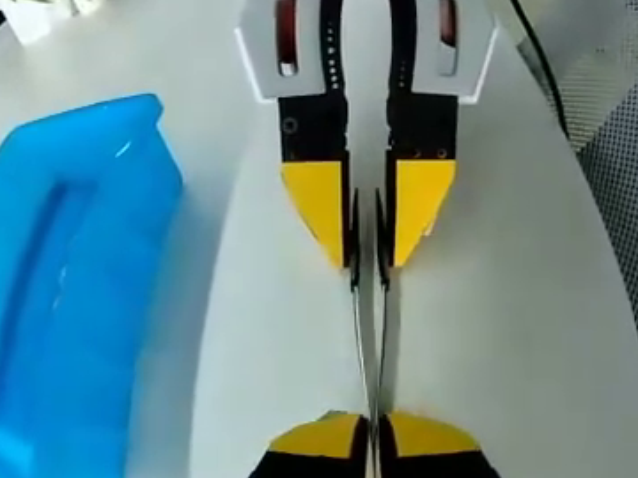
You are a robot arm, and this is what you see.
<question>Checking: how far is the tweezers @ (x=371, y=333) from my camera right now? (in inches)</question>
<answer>5.4 inches or so.</answer>
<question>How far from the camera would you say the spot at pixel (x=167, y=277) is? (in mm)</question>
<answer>The camera is 160 millimetres from the spot at pixel (x=167, y=277).</answer>
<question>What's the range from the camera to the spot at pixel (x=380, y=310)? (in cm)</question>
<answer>Its depth is about 14.2 centimetres.</answer>
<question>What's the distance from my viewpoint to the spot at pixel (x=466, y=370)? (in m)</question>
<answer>Maybe 0.125 metres.</answer>
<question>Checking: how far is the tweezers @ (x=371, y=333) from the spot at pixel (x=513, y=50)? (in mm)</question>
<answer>242 millimetres</answer>
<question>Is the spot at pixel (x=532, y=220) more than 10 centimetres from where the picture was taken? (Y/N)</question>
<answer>Y</answer>
